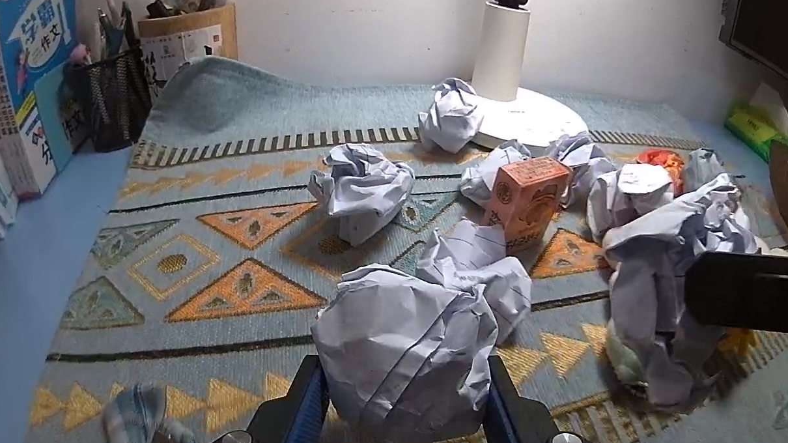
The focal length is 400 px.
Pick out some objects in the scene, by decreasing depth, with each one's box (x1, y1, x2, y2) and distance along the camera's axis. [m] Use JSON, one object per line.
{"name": "crumpled plastic wrapper", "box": [636, 148, 686, 196], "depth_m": 0.315}
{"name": "black mesh pen holder", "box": [64, 47, 151, 152], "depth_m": 0.287}
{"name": "crumpled plastic wrapper", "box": [419, 78, 484, 153], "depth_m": 0.278}
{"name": "crumpled plastic wrapper", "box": [546, 131, 617, 208], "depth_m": 0.249}
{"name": "crumpled plastic wrapper", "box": [459, 139, 531, 208], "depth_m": 0.245}
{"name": "crumpled plastic wrapper", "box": [683, 148, 725, 190], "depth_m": 0.240}
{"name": "crumpled plastic wrapper", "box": [586, 164, 674, 242], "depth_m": 0.223}
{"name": "crumpled plastic wrapper", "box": [308, 144, 414, 246], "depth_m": 0.210}
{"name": "small orange box", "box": [482, 157, 570, 253], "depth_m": 0.194}
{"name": "crumpled plastic wrapper", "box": [415, 219, 531, 345], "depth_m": 0.193}

